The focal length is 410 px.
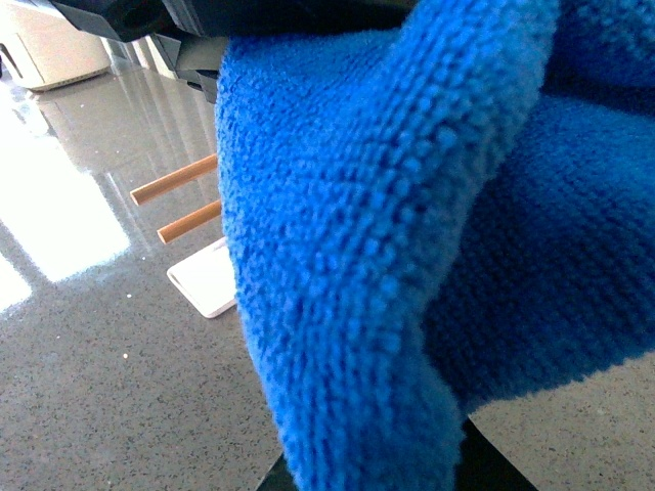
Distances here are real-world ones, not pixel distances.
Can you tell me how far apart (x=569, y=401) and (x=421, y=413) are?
328mm

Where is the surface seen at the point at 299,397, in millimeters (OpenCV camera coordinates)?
(-4, 22, 61)

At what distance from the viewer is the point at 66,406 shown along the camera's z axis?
37.4 cm

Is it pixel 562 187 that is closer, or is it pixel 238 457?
pixel 562 187

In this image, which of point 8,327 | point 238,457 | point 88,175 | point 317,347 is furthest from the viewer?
point 88,175

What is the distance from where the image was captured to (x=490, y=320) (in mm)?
68

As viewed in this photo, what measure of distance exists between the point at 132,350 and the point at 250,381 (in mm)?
138

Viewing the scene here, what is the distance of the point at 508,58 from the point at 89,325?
0.502 meters

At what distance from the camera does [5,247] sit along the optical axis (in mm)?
599

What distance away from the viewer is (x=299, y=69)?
0.082 metres

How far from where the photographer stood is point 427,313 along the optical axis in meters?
0.069

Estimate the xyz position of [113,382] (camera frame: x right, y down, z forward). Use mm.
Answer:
(-206, 127, 389)

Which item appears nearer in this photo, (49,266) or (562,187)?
(562,187)

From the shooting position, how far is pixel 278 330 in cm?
6.4

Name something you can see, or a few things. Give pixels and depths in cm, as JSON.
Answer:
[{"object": "towel", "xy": [390, 224], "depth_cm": 6.0}]

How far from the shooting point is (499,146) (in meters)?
0.060

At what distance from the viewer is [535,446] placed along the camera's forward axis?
295mm

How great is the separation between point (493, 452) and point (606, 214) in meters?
0.041
